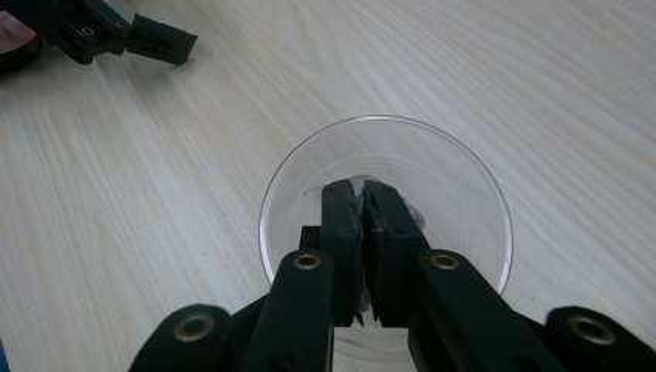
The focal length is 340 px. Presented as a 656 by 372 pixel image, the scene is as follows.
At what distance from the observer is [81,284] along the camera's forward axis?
0.618ft

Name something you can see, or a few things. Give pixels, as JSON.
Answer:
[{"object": "clear cup", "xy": [464, 166]}]

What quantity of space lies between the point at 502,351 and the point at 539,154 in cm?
18.5

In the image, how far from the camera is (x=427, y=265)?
0.072 meters

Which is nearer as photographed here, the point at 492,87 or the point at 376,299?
the point at 376,299

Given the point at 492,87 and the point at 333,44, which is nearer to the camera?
the point at 492,87

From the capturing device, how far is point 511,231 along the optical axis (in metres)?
0.183

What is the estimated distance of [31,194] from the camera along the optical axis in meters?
0.212

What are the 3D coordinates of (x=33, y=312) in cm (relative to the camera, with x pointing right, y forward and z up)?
(-16.3, 18.5, -7.0)

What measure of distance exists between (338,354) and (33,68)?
0.294m

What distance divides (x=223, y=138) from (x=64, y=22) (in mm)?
101

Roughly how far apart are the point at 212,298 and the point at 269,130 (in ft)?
0.344

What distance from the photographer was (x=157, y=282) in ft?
0.609

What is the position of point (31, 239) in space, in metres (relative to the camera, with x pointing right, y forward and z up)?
(-0.178, 0.200, -0.032)

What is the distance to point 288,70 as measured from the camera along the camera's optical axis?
0.762 feet

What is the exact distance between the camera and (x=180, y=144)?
8.52 inches

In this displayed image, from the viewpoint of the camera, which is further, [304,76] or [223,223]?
[304,76]

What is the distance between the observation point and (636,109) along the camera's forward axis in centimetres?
20.5
